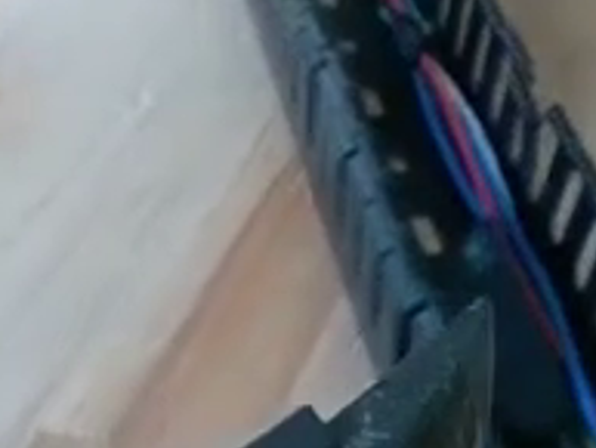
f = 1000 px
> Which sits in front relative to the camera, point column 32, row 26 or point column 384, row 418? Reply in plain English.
Point column 384, row 418, I think.
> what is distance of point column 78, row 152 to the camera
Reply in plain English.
I'd estimate 27.9 cm.
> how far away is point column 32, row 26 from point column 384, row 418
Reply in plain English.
That's roughly 25.8 cm.
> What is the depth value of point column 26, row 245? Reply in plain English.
25.9 cm or so.
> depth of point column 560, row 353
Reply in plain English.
Estimated at 21.9 cm.
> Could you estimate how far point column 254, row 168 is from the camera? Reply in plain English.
That's 27.5 cm.
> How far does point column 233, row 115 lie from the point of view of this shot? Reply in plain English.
It's 28.8 cm away.
